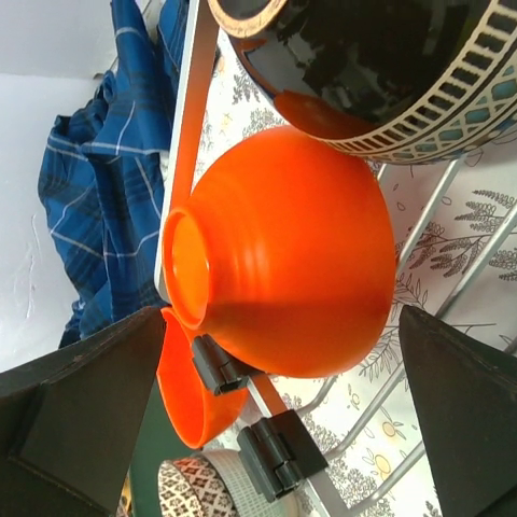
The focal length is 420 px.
Question: whats the distance to the patterned bowl located at (397,81) from the gripper fingers
Report lengths in cm. Round it.
Answer: 9

